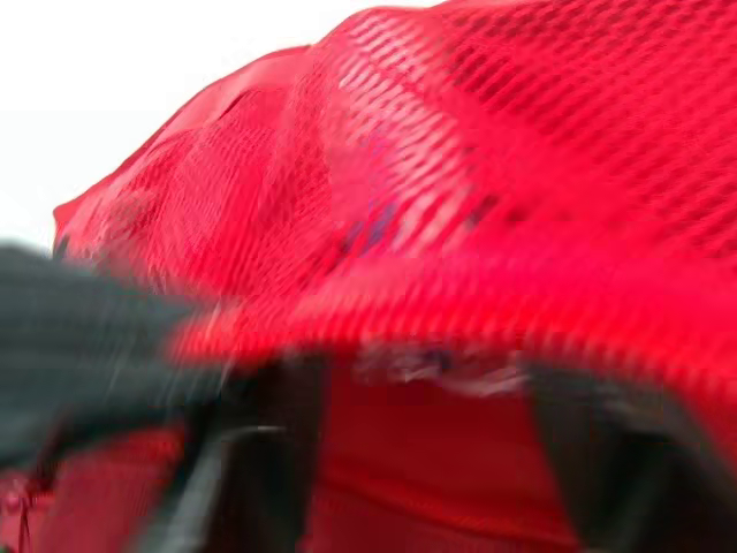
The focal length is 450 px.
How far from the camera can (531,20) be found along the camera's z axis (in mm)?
77

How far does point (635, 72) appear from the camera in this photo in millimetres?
72

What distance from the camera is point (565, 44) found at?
76mm

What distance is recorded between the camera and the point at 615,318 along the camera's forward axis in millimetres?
61

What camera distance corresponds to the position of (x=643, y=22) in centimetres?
7.5

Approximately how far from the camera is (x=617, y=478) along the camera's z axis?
64 mm

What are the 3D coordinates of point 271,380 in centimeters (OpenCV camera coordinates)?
(-1.3, 1.4, 5.9)

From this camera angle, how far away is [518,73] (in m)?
0.074

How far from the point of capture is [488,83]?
7.4 cm

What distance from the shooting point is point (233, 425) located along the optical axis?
2.27 inches
